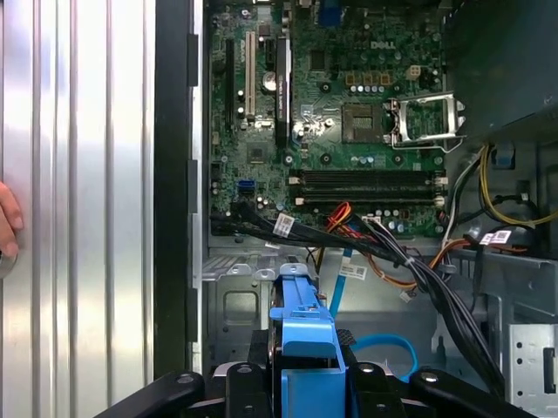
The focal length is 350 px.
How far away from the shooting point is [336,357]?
0.117 metres

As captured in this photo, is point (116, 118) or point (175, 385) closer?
point (175, 385)

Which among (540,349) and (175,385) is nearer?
(175,385)

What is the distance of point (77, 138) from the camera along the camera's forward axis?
37.2 cm

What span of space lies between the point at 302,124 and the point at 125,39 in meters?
0.217

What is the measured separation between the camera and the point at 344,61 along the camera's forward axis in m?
0.361

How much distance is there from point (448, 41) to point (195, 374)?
40.2 centimetres

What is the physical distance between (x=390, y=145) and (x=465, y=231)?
12.3 cm

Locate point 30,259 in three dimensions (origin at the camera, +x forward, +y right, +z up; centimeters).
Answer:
(36.9, -26.6, -5.0)

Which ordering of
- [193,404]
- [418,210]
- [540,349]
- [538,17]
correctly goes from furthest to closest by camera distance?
[418,210], [538,17], [540,349], [193,404]

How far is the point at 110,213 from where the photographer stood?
1.221 ft

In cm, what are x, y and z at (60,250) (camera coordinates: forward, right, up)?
(37.0, -23.3, -4.1)

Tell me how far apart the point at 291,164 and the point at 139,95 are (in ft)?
0.601

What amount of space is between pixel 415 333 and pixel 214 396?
0.325 meters

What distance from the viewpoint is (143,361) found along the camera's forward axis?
37.1 cm

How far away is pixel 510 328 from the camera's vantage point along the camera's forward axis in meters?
0.214

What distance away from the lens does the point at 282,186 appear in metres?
0.357

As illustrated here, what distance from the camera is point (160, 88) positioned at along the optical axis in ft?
0.652

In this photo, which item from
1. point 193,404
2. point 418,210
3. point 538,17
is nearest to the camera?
point 193,404

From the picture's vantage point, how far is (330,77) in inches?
14.16

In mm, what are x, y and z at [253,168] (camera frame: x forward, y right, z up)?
(356, -24, 45)

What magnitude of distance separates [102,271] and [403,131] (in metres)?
0.349

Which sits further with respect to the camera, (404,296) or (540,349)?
(404,296)
